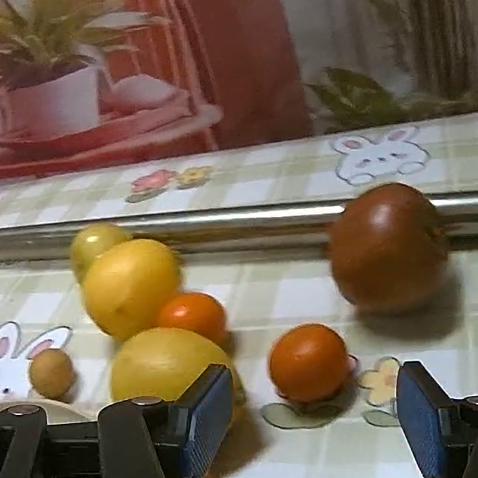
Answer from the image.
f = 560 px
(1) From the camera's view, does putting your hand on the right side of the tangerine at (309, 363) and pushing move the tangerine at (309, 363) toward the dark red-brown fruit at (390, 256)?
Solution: no
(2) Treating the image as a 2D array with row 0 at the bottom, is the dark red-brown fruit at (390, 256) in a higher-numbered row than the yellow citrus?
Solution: yes
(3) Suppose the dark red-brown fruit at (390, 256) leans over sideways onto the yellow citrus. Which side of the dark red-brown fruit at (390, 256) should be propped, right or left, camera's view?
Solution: left
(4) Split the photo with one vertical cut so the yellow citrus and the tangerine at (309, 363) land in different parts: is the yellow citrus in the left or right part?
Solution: left
